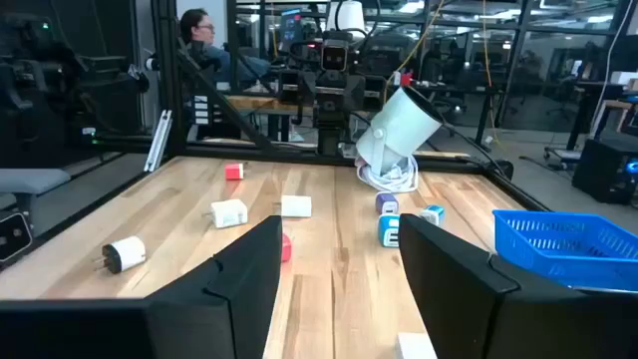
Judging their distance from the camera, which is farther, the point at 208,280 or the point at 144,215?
the point at 144,215

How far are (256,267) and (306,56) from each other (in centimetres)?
58.9

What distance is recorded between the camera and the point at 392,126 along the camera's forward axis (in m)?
0.606

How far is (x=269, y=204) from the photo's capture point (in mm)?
554

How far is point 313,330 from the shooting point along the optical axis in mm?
312

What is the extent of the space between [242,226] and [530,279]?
446 millimetres

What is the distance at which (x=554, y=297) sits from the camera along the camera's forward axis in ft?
0.179

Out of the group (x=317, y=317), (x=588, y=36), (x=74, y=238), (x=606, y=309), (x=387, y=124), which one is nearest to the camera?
(x=606, y=309)

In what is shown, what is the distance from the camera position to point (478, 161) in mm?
799

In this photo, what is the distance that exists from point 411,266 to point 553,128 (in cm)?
533.2

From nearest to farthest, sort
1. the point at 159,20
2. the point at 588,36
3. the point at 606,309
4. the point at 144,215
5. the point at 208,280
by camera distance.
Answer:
the point at 606,309
the point at 208,280
the point at 144,215
the point at 159,20
the point at 588,36

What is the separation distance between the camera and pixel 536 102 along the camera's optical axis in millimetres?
4264

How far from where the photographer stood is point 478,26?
13.442ft

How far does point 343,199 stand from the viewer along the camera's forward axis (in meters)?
0.592

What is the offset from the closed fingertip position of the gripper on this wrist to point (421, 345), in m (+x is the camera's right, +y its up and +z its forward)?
(0.079, -0.126, 0.171)

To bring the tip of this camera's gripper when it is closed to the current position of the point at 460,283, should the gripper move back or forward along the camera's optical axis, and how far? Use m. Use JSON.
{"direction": "back", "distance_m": 0.039}

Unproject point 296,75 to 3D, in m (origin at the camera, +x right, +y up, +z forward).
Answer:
(-0.037, 0.183, 0.571)

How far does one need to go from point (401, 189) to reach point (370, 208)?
0.104 meters

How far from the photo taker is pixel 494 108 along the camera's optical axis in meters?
4.398

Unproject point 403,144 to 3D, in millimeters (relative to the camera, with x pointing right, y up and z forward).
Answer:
(161, 66, 613)

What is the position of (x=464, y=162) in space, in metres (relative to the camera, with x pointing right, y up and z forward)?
(0.359, 0.042, 0.794)

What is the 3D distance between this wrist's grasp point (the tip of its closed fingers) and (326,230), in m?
0.379

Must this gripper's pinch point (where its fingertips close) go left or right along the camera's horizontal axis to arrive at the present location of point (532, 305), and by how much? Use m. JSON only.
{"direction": "right", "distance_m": 0.023}

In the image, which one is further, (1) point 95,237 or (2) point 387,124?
(2) point 387,124

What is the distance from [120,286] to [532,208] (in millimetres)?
649

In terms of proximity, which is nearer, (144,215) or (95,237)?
(95,237)

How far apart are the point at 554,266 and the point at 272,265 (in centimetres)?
36.6
